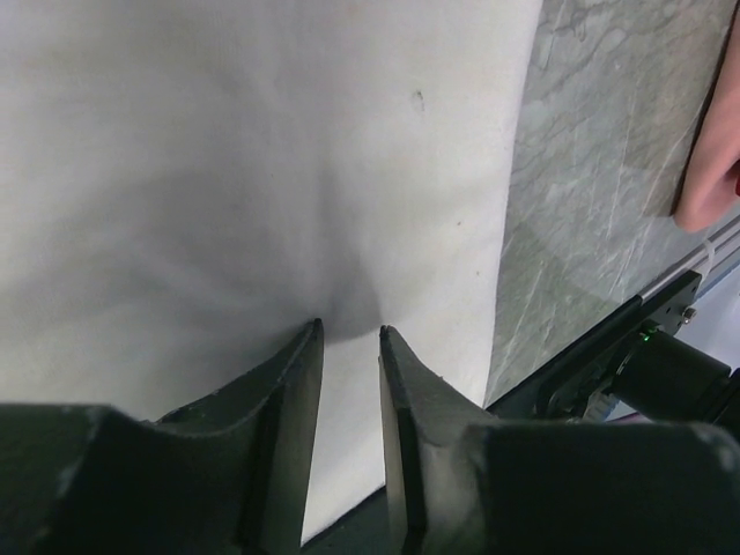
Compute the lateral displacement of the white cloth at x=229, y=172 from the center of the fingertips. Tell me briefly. Approximately 2.7 cm left.
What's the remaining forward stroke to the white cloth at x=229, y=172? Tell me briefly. Around 0.5 cm forward.
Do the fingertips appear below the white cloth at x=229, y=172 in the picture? Yes.
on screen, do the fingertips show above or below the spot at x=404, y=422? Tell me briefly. In the photo, the fingertips are above the spot at x=404, y=422.
